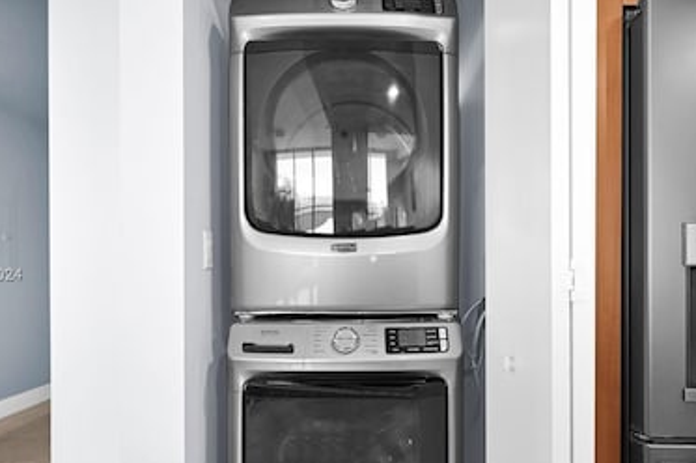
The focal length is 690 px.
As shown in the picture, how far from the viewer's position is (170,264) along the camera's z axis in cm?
178

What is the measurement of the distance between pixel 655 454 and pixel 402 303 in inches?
35.7

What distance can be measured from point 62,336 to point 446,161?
6.84 feet

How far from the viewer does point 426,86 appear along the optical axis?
83.0 inches

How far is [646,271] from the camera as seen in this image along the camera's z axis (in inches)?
52.1

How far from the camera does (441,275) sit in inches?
81.6

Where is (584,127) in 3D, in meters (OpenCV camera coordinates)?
(0.41, -0.18, 1.19)

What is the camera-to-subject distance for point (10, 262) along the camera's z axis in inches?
205

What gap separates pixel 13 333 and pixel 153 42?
444cm

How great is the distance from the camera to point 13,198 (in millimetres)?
4834

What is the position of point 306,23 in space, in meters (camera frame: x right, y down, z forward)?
(-0.12, -0.61, 2.08)

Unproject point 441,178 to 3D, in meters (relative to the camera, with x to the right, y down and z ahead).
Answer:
(0.28, -0.16, 2.09)

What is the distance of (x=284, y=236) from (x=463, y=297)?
915 mm

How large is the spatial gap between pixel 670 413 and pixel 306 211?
3.82ft

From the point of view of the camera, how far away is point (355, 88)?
6.92ft

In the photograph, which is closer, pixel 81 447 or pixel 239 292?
pixel 239 292

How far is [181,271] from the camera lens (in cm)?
178

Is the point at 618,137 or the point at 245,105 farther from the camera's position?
the point at 245,105

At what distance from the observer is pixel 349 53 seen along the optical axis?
83.1 inches

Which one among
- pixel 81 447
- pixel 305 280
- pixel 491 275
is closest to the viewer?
pixel 491 275

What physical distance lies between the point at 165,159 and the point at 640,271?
3.81ft

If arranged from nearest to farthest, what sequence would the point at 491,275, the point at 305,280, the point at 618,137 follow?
the point at 618,137 → the point at 491,275 → the point at 305,280

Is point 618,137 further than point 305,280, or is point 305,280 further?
point 305,280
